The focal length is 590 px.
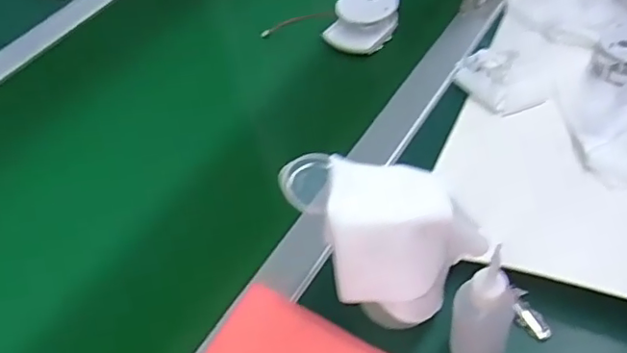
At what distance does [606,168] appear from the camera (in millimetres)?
445

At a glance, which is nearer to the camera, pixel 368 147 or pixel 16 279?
pixel 368 147

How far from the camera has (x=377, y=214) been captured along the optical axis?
0.332 m

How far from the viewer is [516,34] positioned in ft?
1.948

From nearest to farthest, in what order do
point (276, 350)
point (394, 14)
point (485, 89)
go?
1. point (276, 350)
2. point (485, 89)
3. point (394, 14)

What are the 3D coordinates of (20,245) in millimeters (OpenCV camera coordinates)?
(-322, 77, 690)

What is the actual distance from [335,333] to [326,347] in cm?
1.2

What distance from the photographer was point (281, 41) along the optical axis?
0.657 meters

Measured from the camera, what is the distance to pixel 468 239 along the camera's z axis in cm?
36.3

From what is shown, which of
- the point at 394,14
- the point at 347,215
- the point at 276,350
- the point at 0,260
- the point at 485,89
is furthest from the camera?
the point at 0,260

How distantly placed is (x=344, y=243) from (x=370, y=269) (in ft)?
0.080

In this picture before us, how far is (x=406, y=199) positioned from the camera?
13.21 inches

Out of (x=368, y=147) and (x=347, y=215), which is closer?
(x=347, y=215)

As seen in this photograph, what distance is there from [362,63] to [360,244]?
326mm

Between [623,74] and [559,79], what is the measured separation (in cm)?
5.9

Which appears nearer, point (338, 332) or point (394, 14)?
point (338, 332)

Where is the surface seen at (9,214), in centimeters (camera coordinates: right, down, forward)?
(-32.9, 4.2, 68.0)

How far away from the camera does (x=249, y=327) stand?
0.403 meters

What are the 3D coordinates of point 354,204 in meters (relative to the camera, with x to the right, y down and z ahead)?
(0.024, 0.016, 0.334)

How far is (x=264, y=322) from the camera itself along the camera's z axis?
40.5cm

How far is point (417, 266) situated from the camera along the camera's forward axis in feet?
1.147

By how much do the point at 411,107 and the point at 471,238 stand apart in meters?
0.218

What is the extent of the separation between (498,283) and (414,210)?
6.3 cm
